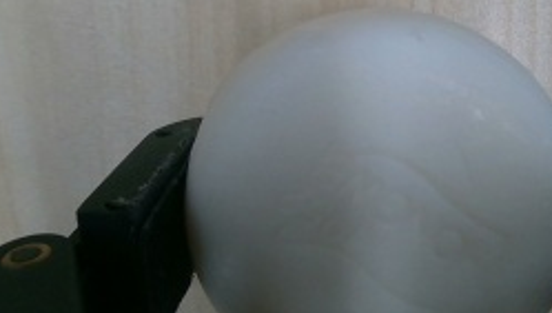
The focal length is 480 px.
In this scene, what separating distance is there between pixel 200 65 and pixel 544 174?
3.22 inches

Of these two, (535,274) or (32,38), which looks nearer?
(535,274)

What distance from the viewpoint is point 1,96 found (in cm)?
12.6

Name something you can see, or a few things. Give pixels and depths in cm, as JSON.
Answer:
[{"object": "white ball", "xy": [380, 196], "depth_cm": 6.8}]

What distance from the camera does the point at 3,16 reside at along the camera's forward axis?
12.0 cm

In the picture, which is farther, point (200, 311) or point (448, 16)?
point (200, 311)

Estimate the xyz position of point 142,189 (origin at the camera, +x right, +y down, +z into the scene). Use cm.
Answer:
(-1.9, 0.5, 7.3)

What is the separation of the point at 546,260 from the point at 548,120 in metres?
0.021

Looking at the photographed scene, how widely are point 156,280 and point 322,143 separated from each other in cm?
3.2

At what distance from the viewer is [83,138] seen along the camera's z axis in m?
0.127

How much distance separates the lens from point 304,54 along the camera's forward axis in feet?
0.226

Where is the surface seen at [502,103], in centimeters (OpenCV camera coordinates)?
(3.3, -0.8, 6.6)

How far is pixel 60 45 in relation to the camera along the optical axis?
0.397 ft

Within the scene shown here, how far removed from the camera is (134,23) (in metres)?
0.118

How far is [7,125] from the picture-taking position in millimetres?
128

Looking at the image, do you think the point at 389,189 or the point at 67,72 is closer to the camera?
the point at 389,189

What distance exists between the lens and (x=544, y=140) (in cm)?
6.7

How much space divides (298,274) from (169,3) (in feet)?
0.245
